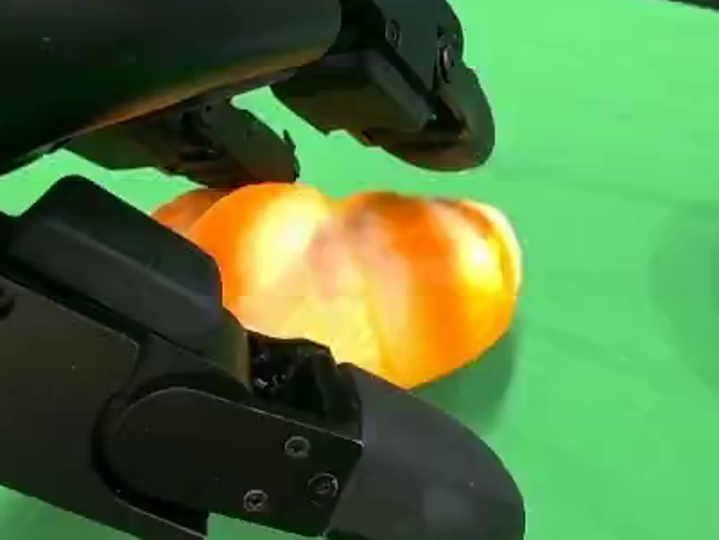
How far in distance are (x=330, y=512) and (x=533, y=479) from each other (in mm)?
99

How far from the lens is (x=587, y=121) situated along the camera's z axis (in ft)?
1.088

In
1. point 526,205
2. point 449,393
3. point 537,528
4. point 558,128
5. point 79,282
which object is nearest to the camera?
point 79,282

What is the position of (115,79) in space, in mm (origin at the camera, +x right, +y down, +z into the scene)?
(-23, -18, 66)

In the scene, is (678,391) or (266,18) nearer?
(266,18)

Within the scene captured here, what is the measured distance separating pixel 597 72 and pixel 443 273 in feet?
0.857

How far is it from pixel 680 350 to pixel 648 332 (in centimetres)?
1.1

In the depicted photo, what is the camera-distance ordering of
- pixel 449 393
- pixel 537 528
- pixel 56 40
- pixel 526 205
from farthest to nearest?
pixel 526 205, pixel 449 393, pixel 537 528, pixel 56 40

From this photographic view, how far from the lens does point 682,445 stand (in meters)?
0.187

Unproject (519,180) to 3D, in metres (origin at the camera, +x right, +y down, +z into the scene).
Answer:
(0.065, -0.037, 0.288)

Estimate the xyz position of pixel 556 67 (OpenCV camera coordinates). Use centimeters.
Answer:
(10.7, -11.1, 38.0)

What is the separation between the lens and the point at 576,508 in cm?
17.1

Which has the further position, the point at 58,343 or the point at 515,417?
the point at 515,417

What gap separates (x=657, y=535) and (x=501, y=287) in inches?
2.66

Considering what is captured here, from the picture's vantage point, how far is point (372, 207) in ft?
0.543

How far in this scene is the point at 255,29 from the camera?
7.8 centimetres

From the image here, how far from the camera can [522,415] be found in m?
0.192

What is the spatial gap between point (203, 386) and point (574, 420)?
0.134m

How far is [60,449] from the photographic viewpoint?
3.22 inches

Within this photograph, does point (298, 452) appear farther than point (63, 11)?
Yes

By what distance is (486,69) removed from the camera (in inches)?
14.70

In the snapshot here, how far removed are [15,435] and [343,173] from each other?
0.720 ft

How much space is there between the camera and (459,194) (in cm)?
27.8
